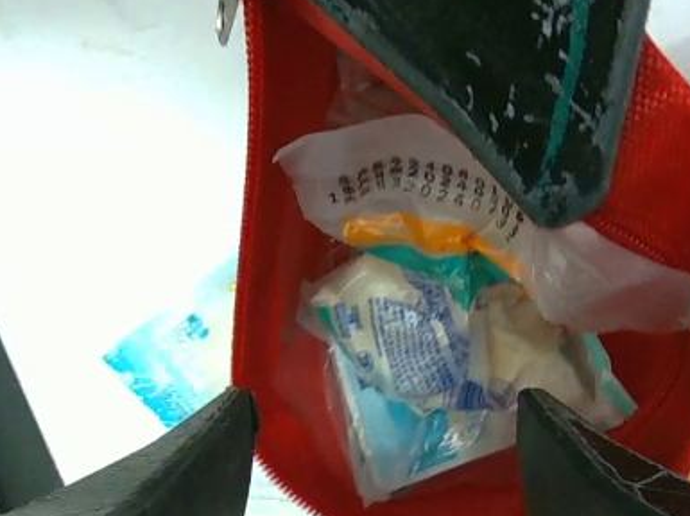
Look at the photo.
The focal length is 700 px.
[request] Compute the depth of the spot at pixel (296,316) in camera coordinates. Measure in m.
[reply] 0.163
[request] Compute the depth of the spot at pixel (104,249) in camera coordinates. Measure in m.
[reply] 0.378
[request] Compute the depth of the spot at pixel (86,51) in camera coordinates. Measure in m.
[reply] 0.376
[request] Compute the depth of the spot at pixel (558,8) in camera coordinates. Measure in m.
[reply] 0.094
